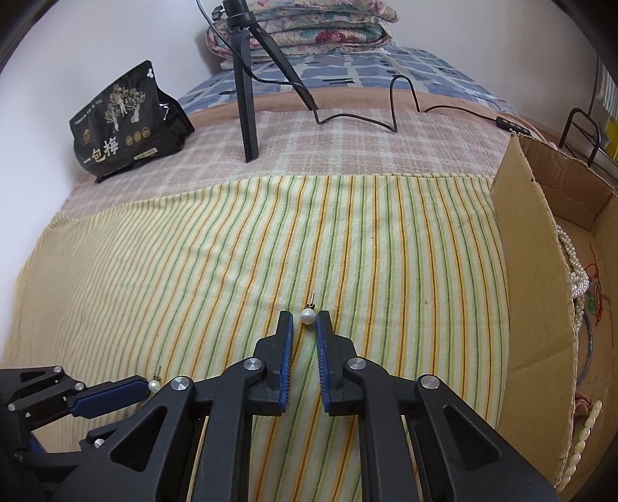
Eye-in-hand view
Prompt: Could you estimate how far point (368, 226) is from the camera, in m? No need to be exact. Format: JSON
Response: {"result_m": 0.15}

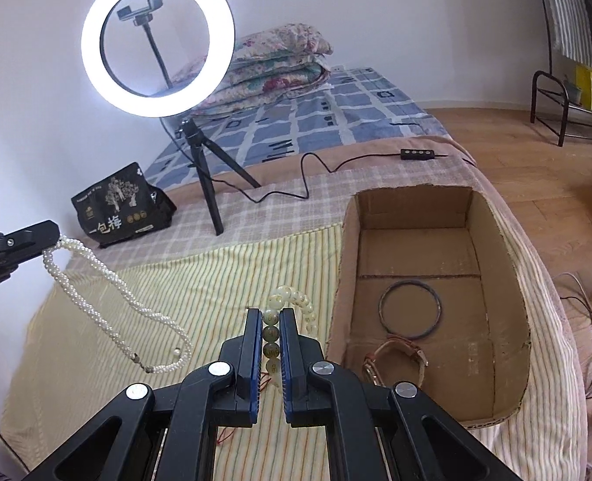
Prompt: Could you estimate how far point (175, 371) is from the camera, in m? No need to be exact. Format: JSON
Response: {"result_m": 0.27}

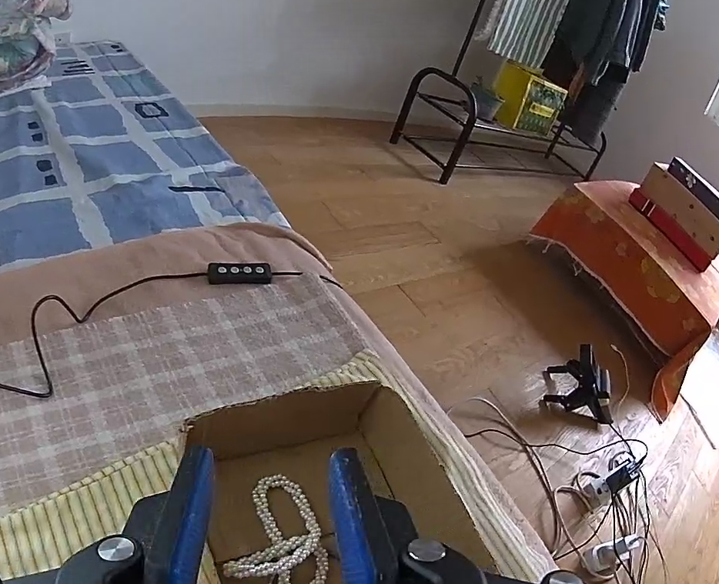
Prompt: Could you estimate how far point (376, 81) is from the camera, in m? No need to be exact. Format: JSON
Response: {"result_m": 1.92}

